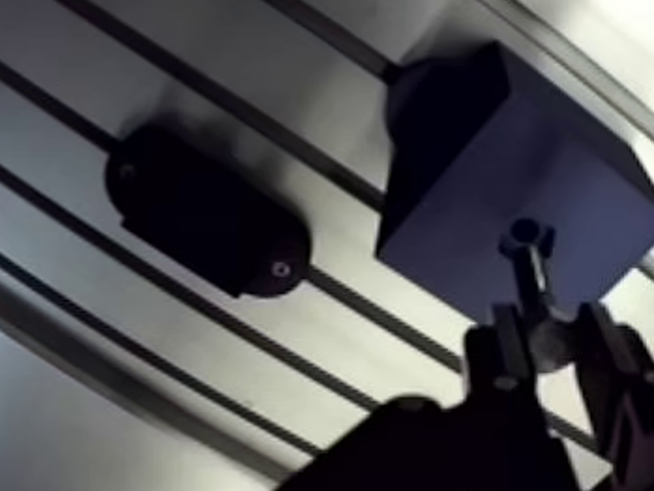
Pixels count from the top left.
the blue block located at column 465, row 165 range from camera: 224 millimeters.
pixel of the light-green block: No light-green block visible.
spatial distance point column 476, row 253 to point column 223, row 133: 129 millimeters.
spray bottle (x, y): Spray bottle not visible.
